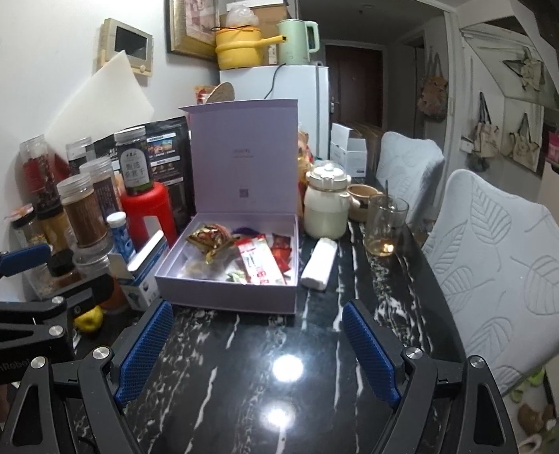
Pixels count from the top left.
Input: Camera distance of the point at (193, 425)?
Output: About 19.7 cm.
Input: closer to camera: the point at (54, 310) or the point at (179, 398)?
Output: The point at (54, 310).
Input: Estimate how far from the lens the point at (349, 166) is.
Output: About 89.6 cm.
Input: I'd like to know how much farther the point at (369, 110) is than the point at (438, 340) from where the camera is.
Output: About 311.3 cm.
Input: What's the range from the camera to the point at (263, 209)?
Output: About 51.8 cm.
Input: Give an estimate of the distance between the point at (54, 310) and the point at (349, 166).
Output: About 94.1 cm.
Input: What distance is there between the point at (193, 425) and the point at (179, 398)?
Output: About 4.1 cm.
